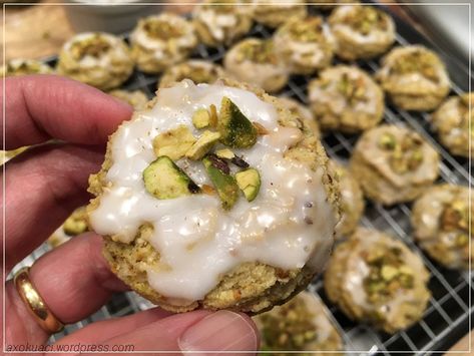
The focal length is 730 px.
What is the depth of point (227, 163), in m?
0.150
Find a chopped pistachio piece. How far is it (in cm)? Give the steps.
Pixel: (167, 180)
Edge pixels: (143, 170), (198, 192)
Span in pixels = √((198 − 143)² + (192 − 170)²) = 59 px
Physical span ≈ 1.2 cm
Distance from the camera = focal length × physical span / span in pixels = 730 × 1.2 / 59 = 14.8 cm
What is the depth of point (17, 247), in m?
0.204
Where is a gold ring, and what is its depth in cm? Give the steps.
Pixel: (35, 302)
Edge pixels: (17, 272), (55, 332)
Span in pixels = √((55 − 17)² + (332 − 272)²) = 71 px
Physical span ≈ 1.9 cm
Distance from the camera = focal length × physical span / span in pixels = 730 × 1.9 / 71 = 19.5 cm
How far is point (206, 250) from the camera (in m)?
0.145
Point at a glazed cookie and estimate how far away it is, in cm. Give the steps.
Pixel: (214, 201)
Edge pixels: (90, 179), (337, 221)
Span in pixels = √((337 − 90)² + (221 − 179)²) = 251 px
Physical span ≈ 5.1 cm
Distance from the camera = focal length × physical span / span in pixels = 730 × 5.1 / 251 = 14.8 cm
